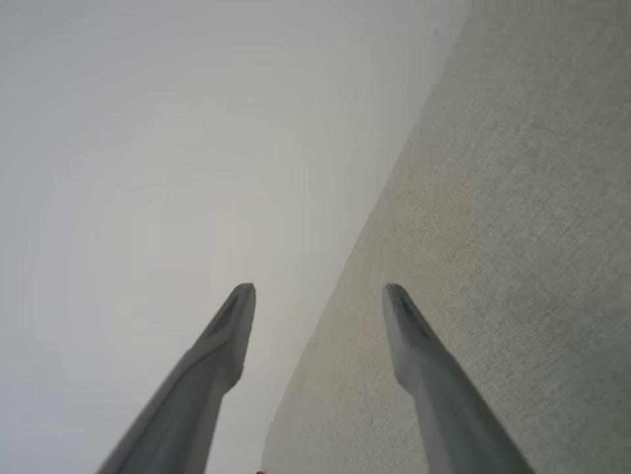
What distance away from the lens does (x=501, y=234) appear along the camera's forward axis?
0.614ft

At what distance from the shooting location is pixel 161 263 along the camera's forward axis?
0.596m

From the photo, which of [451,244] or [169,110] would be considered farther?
[169,110]

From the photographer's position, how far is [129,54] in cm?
43.9

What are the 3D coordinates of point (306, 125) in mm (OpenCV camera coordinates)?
(-14, -176, 511)

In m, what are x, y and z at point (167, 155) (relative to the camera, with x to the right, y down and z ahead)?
(-0.235, -0.129, 0.513)

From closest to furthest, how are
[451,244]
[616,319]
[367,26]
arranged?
1. [616,319]
2. [451,244]
3. [367,26]

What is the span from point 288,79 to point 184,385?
482 mm

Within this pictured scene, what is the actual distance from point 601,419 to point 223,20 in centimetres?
53.6

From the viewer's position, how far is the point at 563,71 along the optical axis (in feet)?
0.548

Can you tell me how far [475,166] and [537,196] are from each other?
6.2cm

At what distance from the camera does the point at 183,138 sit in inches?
19.83

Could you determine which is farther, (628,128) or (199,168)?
(199,168)

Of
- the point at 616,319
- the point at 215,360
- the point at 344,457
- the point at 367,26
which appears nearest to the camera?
the point at 215,360

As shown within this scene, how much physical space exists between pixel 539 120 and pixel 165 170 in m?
0.508

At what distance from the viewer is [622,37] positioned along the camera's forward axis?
0.139 metres

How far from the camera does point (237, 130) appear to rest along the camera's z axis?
19.91 inches

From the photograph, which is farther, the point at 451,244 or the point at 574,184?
the point at 451,244

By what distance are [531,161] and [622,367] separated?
0.108 meters

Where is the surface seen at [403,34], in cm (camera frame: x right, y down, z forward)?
(12.6, -29.0, 45.8)

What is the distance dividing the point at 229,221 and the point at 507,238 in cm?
47.4

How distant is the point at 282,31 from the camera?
44.6cm

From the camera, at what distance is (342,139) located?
527 mm
